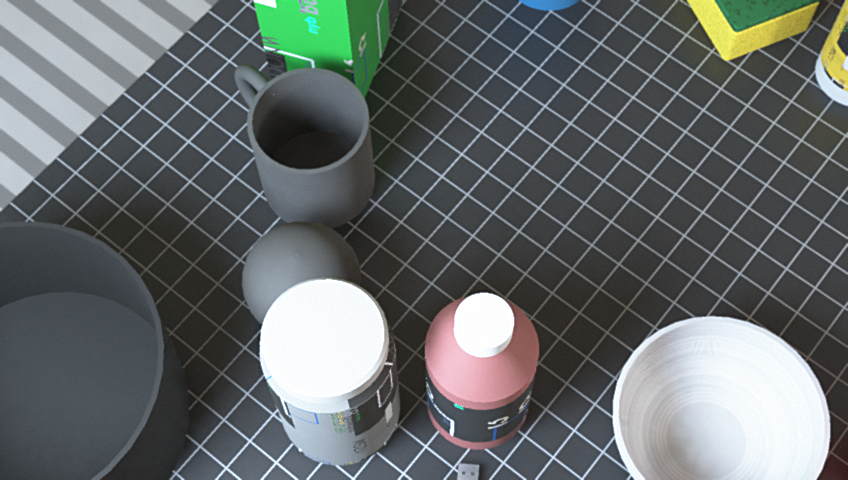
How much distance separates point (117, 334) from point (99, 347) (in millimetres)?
13

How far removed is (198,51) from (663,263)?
0.342 metres

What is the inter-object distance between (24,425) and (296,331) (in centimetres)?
21.4

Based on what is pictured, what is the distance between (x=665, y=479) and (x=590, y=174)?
0.205 m

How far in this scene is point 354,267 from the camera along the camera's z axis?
0.781m

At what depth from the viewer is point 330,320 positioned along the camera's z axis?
26.88 inches

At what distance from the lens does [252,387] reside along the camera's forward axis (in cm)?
80.4

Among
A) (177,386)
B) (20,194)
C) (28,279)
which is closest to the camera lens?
(177,386)

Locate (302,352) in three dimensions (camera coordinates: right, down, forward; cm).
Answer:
(-6.2, 5.7, 67.6)

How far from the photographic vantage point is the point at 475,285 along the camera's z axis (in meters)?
0.830

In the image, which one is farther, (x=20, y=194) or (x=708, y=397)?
(x=20, y=194)

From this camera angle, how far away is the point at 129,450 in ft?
2.270

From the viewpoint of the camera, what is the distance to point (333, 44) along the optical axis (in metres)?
0.811

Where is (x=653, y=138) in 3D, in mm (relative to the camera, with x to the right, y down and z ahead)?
(150, -67, 871)

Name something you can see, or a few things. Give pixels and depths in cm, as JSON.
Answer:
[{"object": "bowl", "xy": [719, 406], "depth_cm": 79.1}, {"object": "mug", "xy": [309, 138], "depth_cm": 87.0}]

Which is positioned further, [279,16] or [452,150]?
[452,150]

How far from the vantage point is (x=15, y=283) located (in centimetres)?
80.6

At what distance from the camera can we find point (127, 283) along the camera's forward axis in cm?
76.8
